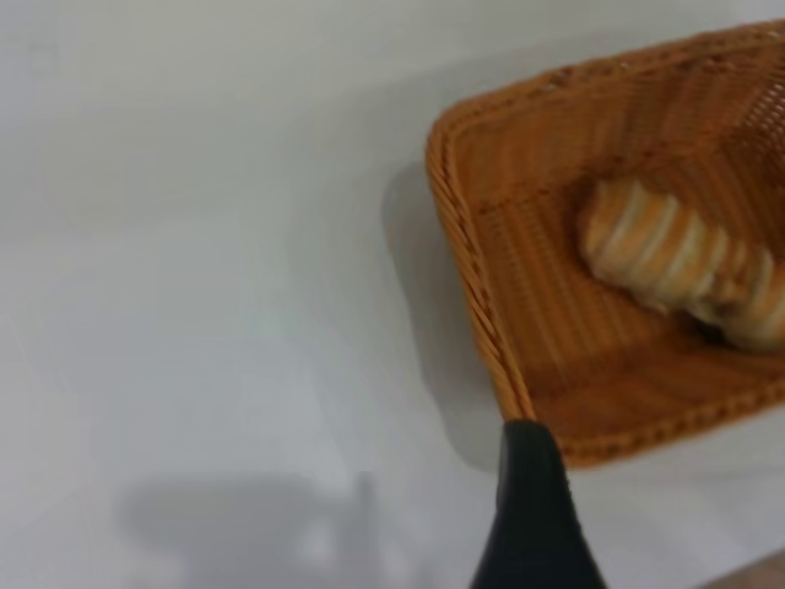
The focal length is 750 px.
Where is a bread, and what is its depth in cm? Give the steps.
Position in the image: (673, 258)
Opposite edges: (664, 313), (716, 221)
Span in pixels = √((716 - 664)² + (313 - 221)²) = 106 px
Actual span ≈ 6.1 cm
Distance from the camera = focal length × actual span / span in pixels = 750 × 6.1 / 106 = 43.2 cm
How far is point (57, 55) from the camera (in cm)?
45.2
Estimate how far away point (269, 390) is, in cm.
42.9
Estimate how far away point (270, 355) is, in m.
0.434
